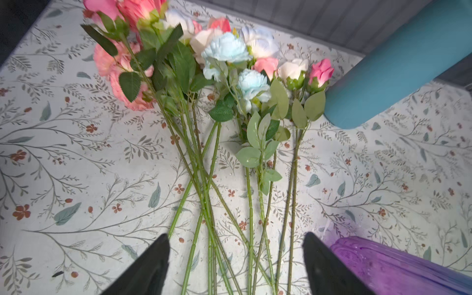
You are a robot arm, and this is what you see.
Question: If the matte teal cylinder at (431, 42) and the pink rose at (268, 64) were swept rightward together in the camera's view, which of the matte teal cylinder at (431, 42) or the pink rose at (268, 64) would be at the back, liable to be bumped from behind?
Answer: the pink rose

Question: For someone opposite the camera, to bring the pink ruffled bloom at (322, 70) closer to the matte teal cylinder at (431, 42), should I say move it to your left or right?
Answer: left

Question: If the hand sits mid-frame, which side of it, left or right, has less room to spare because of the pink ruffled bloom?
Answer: right

